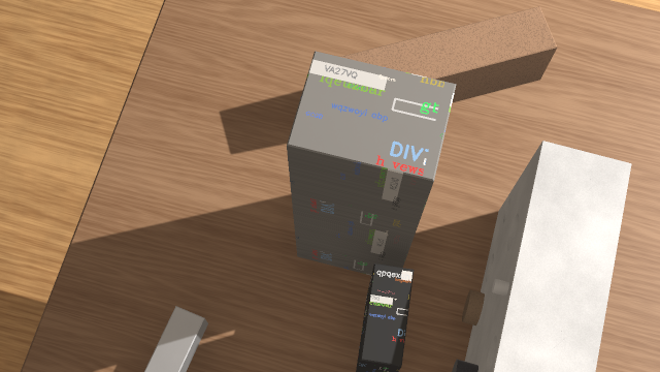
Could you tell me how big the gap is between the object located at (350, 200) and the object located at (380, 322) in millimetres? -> 14
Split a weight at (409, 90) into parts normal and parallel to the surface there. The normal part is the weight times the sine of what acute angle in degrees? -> 90
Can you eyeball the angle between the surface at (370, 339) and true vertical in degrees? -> 89
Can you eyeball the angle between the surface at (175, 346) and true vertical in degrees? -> 90
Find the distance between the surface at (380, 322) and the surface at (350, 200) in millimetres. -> 95
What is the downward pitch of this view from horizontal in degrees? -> 70
